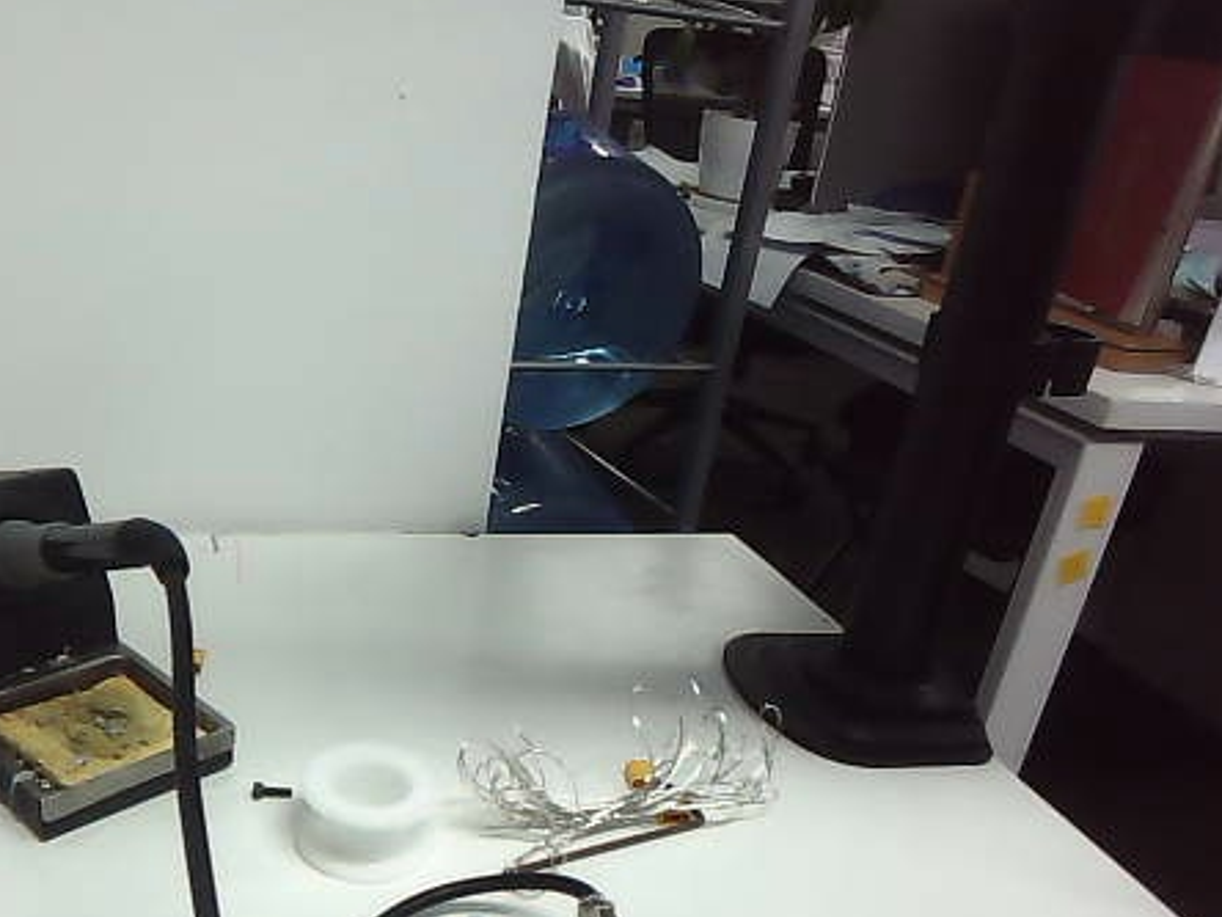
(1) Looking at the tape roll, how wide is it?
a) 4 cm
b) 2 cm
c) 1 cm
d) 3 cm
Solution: a
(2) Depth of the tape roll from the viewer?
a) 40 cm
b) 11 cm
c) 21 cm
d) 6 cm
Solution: a
